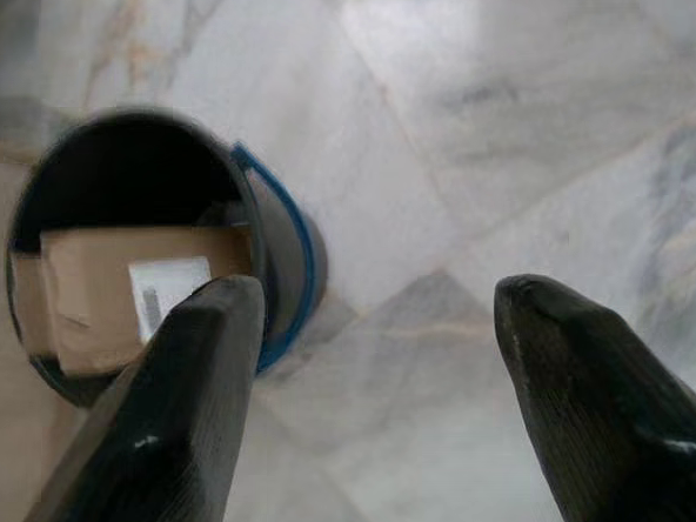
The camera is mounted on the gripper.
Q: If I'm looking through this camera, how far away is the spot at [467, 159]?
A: Approx. 646 mm.
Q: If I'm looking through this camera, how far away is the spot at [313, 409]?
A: Approx. 686 mm.
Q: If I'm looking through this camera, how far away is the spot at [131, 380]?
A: Approx. 62 mm.
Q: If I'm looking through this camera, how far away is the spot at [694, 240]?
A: Approx. 562 mm.
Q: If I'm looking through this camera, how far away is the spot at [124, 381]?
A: Approx. 62 mm.
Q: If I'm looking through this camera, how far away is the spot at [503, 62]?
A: Approx. 643 mm.
